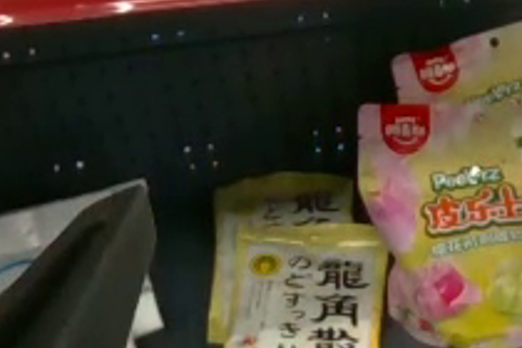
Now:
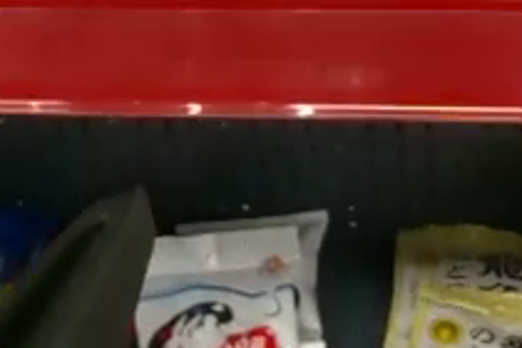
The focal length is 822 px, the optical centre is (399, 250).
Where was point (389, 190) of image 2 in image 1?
[199, 150]
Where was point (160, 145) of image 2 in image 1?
out of view
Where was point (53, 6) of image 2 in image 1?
out of view
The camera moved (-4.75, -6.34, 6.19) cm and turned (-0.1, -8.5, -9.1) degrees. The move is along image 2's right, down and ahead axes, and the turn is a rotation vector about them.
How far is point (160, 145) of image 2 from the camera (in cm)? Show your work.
In image 1: out of view, so can't triangulate
Estimated depth ≈ 72.0 cm
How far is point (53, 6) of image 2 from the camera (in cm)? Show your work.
In image 1: out of view, so can't triangulate
Estimated depth ≈ 26.1 cm
